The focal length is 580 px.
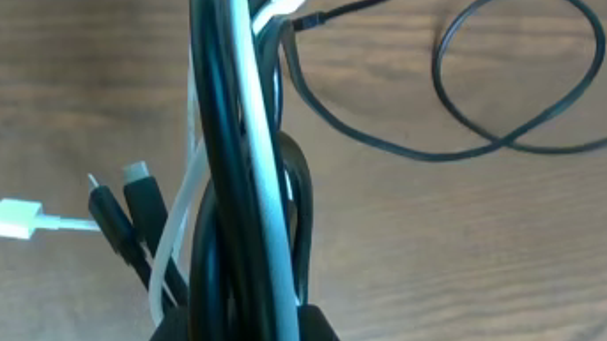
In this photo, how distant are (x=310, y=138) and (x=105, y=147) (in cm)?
12.4

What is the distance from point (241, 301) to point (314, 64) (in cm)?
30.2

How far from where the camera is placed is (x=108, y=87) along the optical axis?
1.080ft

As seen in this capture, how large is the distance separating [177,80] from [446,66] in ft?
0.597

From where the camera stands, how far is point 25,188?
0.306 m

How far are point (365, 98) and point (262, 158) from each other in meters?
0.300

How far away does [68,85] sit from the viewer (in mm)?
322

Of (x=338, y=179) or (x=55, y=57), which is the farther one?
(x=338, y=179)

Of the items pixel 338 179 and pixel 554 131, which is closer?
pixel 338 179

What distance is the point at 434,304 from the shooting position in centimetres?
36.4

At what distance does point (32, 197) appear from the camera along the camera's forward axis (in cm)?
30.7

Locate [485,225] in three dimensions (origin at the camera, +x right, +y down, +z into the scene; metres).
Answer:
(0.116, 0.035, 0.384)

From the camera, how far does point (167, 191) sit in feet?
1.080

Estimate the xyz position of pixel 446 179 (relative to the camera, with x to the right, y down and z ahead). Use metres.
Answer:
(0.091, 0.005, 0.381)

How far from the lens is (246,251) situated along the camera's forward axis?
7.9 cm

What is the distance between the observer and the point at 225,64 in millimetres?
80

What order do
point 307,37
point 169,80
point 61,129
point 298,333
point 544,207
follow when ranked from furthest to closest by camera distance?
point 544,207 → point 307,37 → point 169,80 → point 61,129 → point 298,333

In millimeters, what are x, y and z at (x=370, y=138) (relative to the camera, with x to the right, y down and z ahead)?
(42, -21, 371)

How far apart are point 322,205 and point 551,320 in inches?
6.48

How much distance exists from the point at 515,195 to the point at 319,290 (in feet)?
0.490

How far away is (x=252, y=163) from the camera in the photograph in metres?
0.081

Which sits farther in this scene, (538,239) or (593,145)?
(593,145)

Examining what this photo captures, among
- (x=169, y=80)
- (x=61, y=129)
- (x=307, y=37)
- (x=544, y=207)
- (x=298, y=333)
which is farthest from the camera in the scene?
(x=544, y=207)
